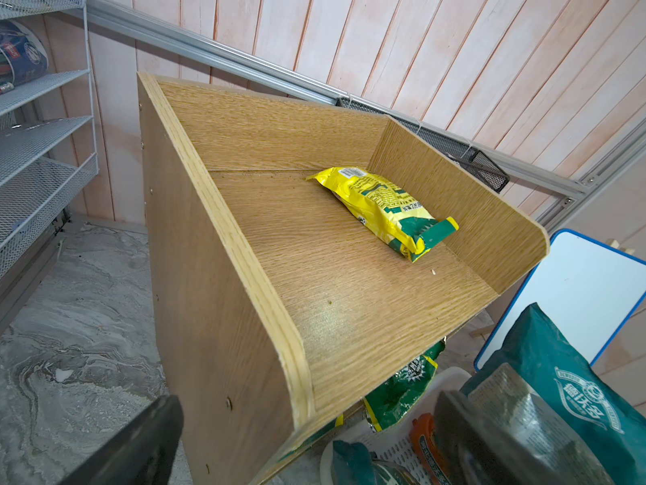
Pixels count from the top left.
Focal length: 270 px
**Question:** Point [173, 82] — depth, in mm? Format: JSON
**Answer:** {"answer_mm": 220}

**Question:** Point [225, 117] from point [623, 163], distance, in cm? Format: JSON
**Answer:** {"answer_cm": 86.5}

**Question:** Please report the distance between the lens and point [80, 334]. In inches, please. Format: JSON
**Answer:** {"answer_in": 16.3}

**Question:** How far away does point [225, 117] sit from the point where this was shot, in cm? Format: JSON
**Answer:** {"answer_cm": 25.4}

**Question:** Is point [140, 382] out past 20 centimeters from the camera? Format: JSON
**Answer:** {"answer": true}

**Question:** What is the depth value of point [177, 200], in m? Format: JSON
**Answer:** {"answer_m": 0.167}

